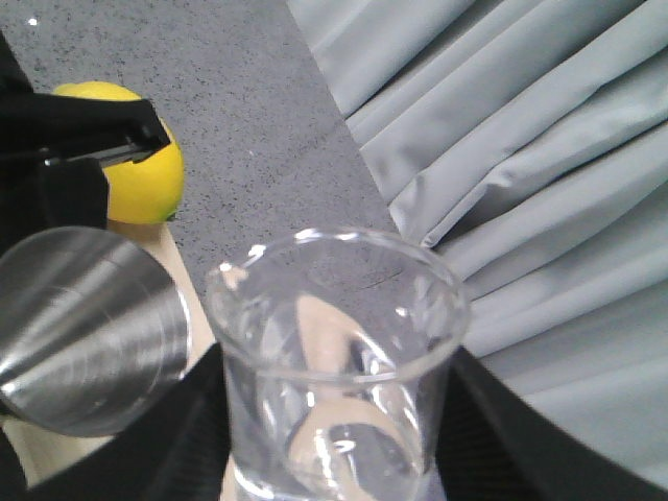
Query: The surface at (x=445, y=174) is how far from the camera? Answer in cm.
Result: Approx. 56.4 cm
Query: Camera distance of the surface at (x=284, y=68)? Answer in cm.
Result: Approx. 58.4 cm
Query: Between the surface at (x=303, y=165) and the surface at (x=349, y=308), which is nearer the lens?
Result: The surface at (x=349, y=308)
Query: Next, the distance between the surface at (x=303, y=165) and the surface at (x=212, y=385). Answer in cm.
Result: Approx. 44.1 cm
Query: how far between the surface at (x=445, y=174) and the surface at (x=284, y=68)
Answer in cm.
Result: Approx. 21.9 cm
